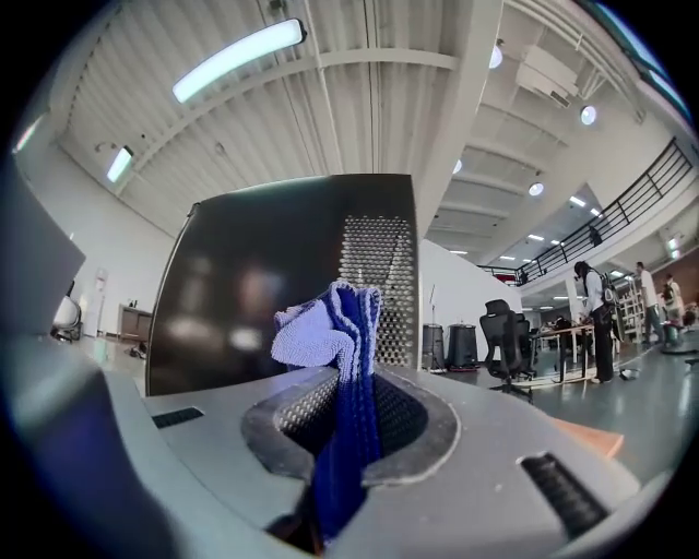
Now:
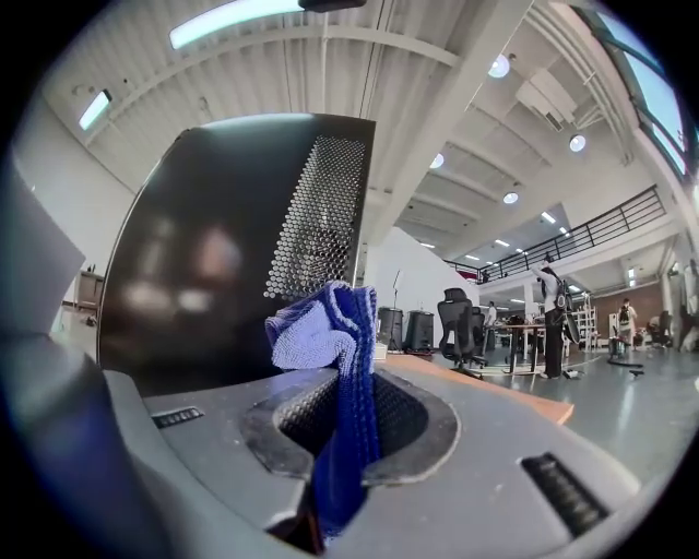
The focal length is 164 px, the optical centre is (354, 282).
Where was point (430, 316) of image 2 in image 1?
[472, 328]
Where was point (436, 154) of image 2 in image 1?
[455, 162]
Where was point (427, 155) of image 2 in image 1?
[446, 165]
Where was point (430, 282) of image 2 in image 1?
[469, 293]
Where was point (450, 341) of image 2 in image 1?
[496, 357]
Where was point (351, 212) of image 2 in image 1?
moved
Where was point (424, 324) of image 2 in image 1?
[466, 338]
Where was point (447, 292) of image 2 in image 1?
[488, 305]
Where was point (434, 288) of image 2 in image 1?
[472, 298]
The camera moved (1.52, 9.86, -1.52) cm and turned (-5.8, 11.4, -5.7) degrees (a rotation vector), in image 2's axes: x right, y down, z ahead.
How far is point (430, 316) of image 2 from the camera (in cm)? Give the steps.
In image 1: (472, 328)
Lens distortion: too large to triangulate
Depth ≈ 381.6 cm
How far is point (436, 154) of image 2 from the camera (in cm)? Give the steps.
In image 1: (455, 162)
Lens distortion: too large to triangulate
Depth ≈ 139.0 cm
